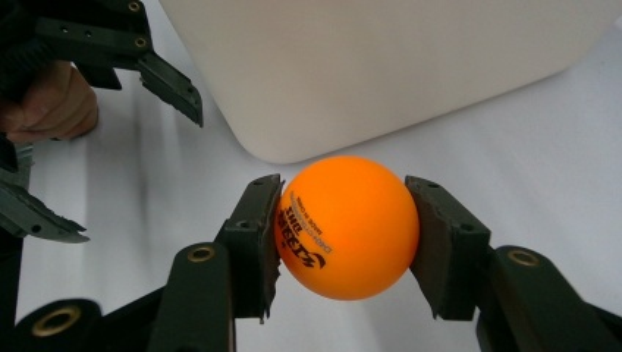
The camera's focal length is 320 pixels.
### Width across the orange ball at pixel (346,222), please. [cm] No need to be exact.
about 3 cm

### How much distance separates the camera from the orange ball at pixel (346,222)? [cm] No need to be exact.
about 6 cm

